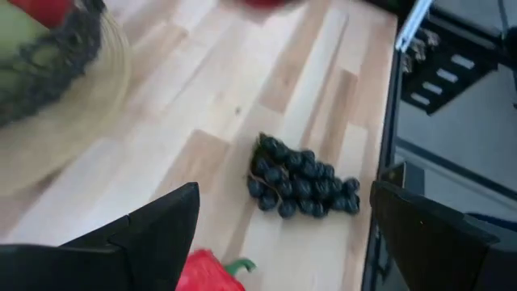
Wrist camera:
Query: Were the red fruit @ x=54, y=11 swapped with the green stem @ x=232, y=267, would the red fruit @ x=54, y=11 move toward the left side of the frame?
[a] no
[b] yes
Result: a
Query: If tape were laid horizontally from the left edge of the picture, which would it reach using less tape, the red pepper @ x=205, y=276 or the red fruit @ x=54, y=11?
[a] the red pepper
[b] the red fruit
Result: b
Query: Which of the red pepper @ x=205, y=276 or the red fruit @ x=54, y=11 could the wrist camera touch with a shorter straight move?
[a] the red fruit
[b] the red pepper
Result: b
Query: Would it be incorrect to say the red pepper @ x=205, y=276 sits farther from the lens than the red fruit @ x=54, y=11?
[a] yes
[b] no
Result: a
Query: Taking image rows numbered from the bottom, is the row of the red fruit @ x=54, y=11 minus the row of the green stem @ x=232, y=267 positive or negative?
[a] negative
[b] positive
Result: b
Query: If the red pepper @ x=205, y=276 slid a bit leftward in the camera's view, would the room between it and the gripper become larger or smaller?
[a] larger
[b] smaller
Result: a
